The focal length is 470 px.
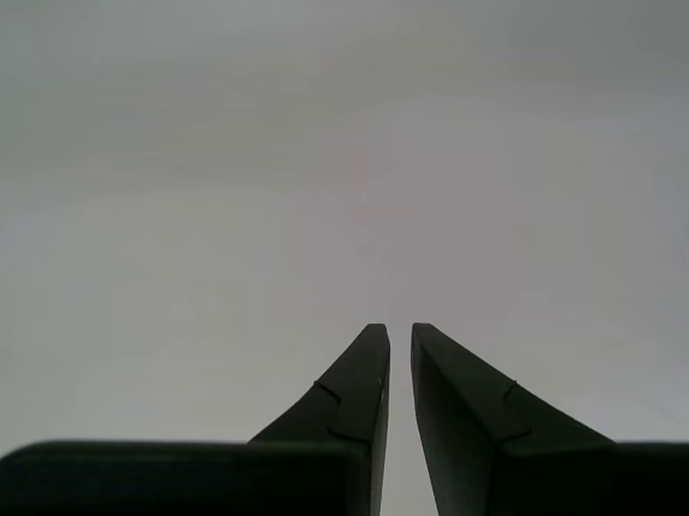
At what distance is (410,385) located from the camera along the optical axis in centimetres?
24.5

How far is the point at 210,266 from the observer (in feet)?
0.838

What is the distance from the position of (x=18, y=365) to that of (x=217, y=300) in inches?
4.92

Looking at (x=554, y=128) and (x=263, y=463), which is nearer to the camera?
(x=263, y=463)

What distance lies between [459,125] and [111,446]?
0.745ft

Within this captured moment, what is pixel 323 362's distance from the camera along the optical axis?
24.8 centimetres

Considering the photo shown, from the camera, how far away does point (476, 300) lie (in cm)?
23.6

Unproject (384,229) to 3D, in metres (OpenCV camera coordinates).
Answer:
(0.020, -0.015, 0.240)

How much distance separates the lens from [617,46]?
0.223m

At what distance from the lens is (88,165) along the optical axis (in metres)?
0.258

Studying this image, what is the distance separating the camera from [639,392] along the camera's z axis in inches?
8.97

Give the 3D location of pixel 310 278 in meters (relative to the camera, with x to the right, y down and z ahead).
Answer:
(-0.018, 0.011, 0.246)

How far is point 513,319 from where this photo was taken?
23.4cm

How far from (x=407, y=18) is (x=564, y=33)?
76 mm

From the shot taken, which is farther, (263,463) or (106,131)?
(106,131)

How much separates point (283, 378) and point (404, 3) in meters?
0.201

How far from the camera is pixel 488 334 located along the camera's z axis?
0.235m

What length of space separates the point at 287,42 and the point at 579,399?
9.18 inches

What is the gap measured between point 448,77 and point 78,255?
8.65 inches

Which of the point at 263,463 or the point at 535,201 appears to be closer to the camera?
the point at 263,463

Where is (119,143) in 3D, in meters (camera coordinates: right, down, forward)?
(-0.120, -0.061, 0.255)
